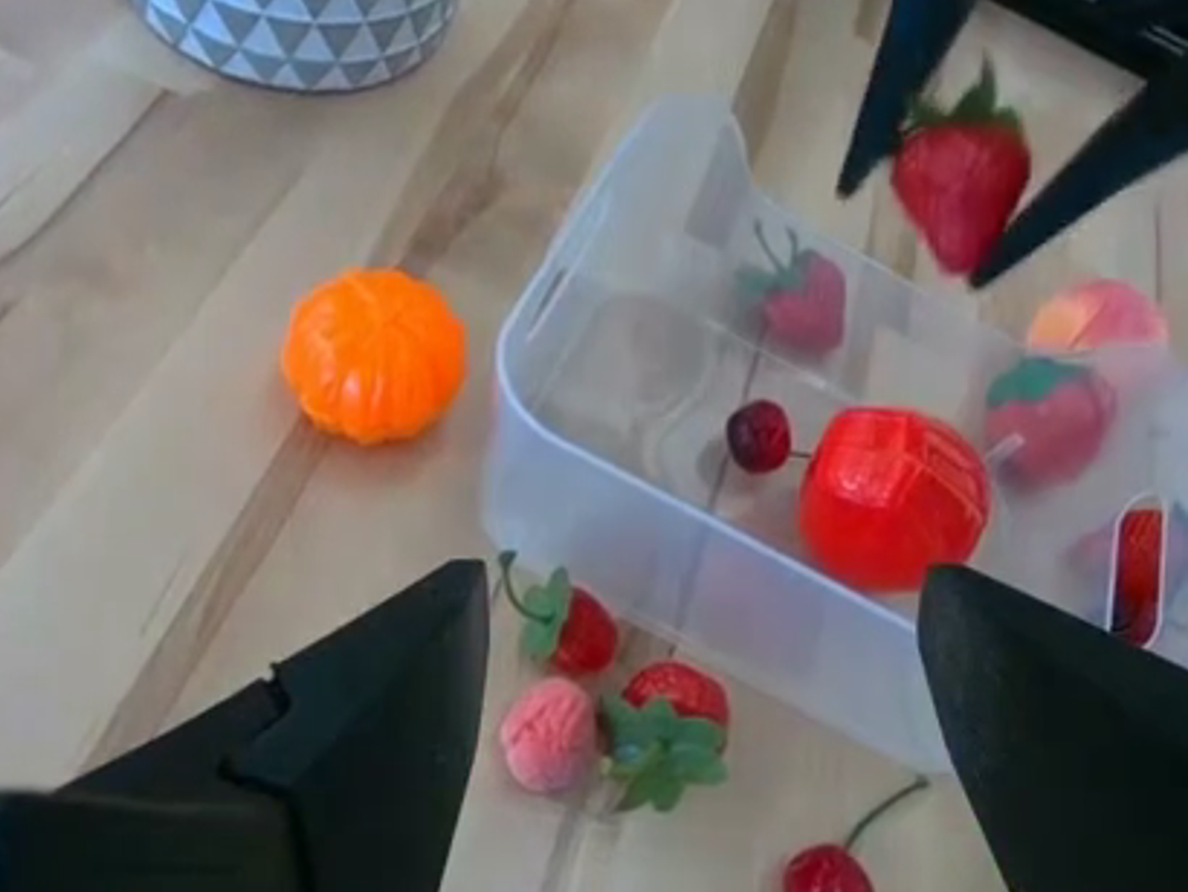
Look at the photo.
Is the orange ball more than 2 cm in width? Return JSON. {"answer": true}
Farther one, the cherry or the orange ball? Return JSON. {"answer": "cherry"}
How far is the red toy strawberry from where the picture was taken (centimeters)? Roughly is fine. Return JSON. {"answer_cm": 22}
